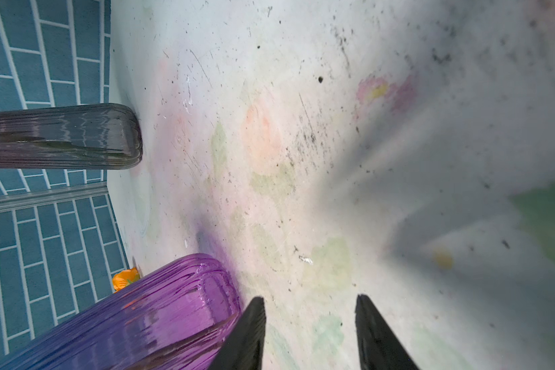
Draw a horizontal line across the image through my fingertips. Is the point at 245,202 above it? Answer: Yes.
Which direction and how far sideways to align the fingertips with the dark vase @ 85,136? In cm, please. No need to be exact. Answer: Relative to the jaws, the side-to-side position of the dark vase @ 85,136 is 34 centimetres to the left.
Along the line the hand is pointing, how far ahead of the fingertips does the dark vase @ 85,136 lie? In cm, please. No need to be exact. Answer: Looking down the gripper's axis, the fingertips are behind the dark vase @ 85,136 by 27 centimetres.
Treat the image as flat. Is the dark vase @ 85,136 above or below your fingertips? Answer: The dark vase @ 85,136 appears above the fingertips in the image.
